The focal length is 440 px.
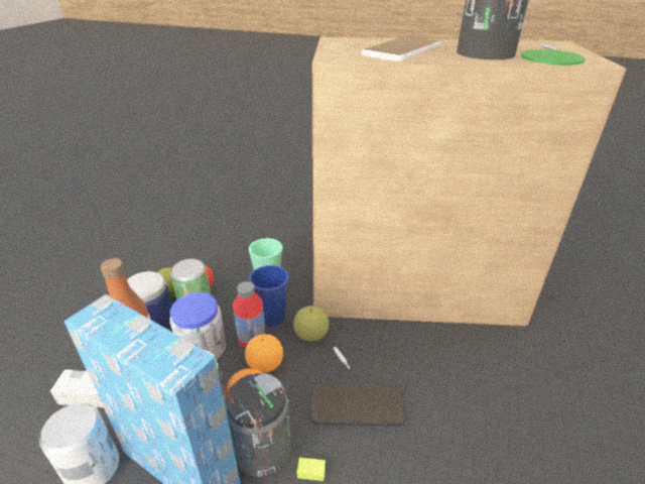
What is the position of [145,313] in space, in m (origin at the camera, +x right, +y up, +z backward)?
(-0.295, -0.119, -0.734)

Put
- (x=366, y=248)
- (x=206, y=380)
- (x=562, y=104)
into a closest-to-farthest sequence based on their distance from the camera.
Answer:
(x=206, y=380), (x=562, y=104), (x=366, y=248)

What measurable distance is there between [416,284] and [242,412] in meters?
0.42

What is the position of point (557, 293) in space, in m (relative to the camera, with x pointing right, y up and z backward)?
(0.521, -0.115, -0.973)

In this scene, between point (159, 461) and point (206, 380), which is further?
point (159, 461)

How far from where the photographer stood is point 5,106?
6.547ft

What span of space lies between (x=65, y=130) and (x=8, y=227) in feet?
2.40

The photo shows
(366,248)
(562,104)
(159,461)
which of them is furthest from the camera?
(366,248)

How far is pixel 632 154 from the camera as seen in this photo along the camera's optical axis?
5.244 feet

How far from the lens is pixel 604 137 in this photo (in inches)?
68.24

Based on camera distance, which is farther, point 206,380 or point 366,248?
point 366,248

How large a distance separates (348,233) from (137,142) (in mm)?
1201

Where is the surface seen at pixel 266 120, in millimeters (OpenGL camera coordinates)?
(-238, 516, -1867)

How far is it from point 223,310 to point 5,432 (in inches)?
15.89

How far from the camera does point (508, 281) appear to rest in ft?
2.73

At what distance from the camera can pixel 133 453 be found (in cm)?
64.0

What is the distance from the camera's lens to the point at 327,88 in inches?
25.40

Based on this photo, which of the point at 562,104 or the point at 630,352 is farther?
the point at 630,352

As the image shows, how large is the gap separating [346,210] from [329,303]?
220mm

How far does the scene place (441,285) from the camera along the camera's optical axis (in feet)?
2.78

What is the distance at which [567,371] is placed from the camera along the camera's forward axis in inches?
31.47

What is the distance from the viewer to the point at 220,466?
55.4 cm

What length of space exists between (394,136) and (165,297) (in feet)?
1.71
